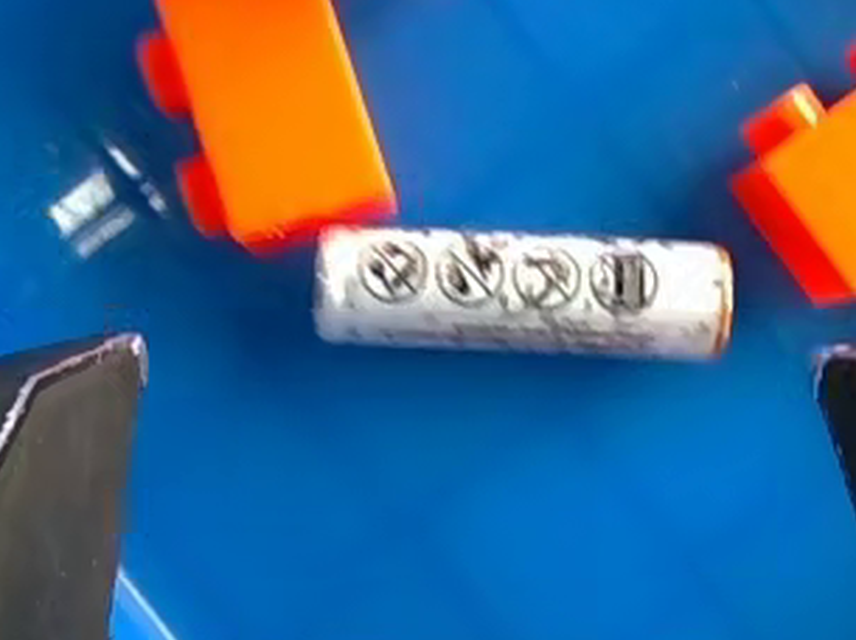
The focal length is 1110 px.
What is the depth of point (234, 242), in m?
0.162
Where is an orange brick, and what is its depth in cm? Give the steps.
Position in the image: (265, 94)
Edge pixels: (193, 121), (353, 68)
Size in pixels = √((353 - 193)² + (121 - 68)²) = 169 px
Real size ≈ 2.2 cm
Distance from the camera = focal length · real size / size in pixels = 1110 · 2.2 / 169 = 14.4 cm
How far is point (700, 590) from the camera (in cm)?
15.8
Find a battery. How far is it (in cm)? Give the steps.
Position in the image: (523, 296)
Edge pixels: (314, 282), (735, 302)
Size in pixels = √((735 - 314)² + (302 - 282)²) = 421 px
Real size ≈ 5.5 cm
Distance from the camera = focal length · real size / size in pixels = 1110 · 5.5 / 421 = 14.5 cm
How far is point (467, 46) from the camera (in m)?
0.164
